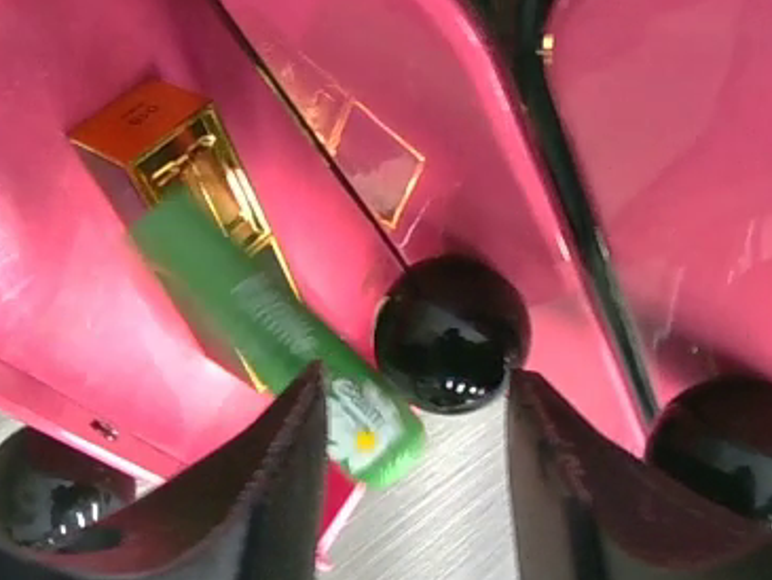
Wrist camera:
With the least rotation, the arm should get the green stick at (267, 331) off the edge of the image. Should the camera yaw right or left?
(a) left
(b) right
=> (b) right
Would rotating the camera to the left push the green stick at (267, 331) further from the centre of view?
(a) yes
(b) no
=> (b) no
Trimming the image from the bottom edge upward, which of the gold-black lipstick at (172, 149) or the green stick at (267, 331) stays visible longer?
(a) the gold-black lipstick
(b) the green stick
=> (a) the gold-black lipstick
